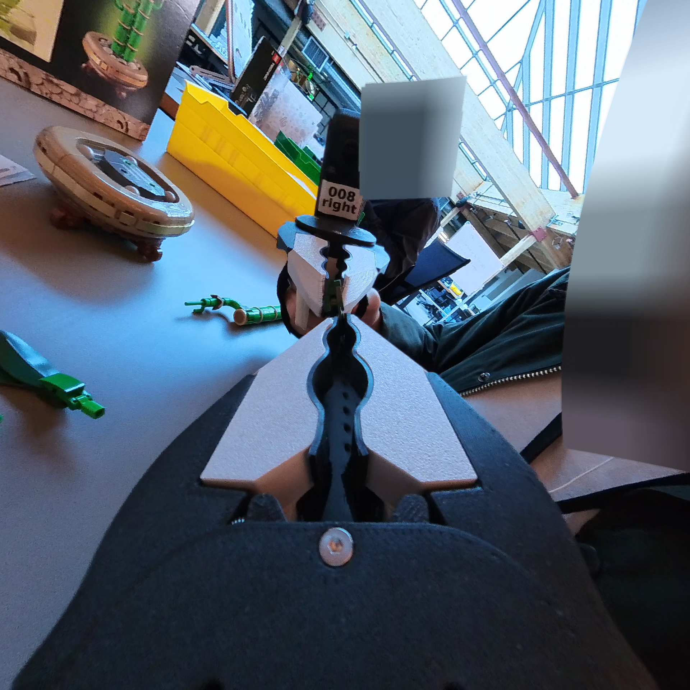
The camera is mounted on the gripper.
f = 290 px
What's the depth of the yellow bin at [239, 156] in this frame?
46.5cm
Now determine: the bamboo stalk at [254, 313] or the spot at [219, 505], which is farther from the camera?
the bamboo stalk at [254, 313]
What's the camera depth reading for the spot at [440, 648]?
4.0cm
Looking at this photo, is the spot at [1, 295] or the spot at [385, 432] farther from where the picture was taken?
the spot at [1, 295]
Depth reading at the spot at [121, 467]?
14.4cm
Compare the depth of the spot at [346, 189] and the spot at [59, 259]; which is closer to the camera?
the spot at [59, 259]
